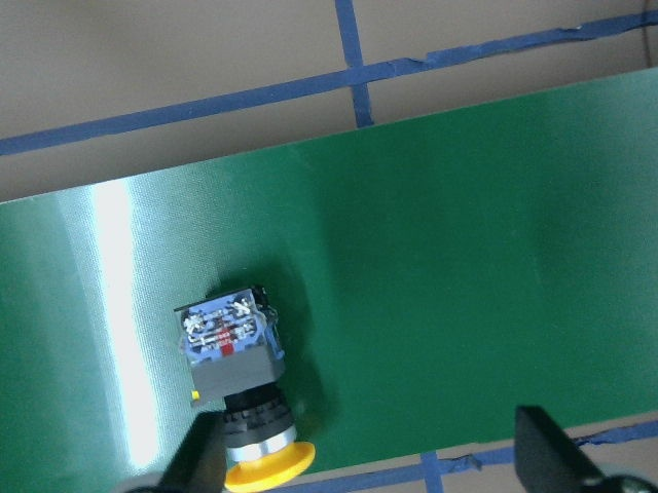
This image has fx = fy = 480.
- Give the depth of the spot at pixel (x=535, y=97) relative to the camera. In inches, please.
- 8.2 inches
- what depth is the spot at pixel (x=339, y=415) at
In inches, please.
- 8.6 inches
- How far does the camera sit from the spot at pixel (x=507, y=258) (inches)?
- 8.5 inches
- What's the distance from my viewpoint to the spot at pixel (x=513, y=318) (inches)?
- 8.5 inches
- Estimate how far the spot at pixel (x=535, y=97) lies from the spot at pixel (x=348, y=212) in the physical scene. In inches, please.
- 3.8 inches
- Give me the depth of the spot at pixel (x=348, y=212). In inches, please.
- 8.5 inches
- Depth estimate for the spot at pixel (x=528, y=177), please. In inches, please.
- 8.4 inches
